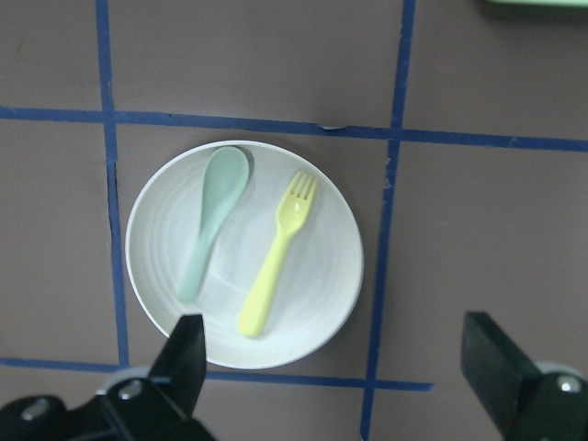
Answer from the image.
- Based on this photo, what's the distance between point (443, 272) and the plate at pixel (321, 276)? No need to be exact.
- 11 cm
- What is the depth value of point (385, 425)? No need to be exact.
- 44 cm
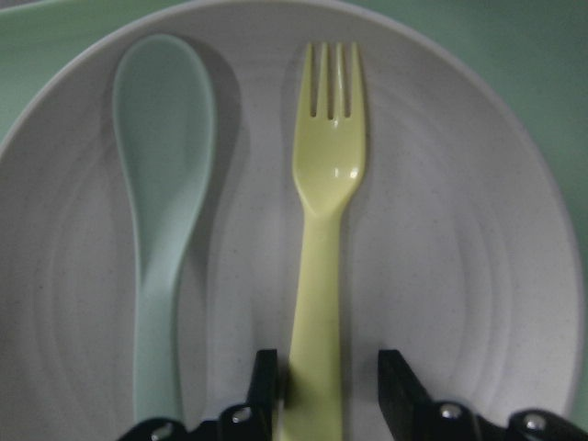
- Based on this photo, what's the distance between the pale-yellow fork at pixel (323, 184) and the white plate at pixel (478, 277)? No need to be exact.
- 6 cm
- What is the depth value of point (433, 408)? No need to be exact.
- 11 cm
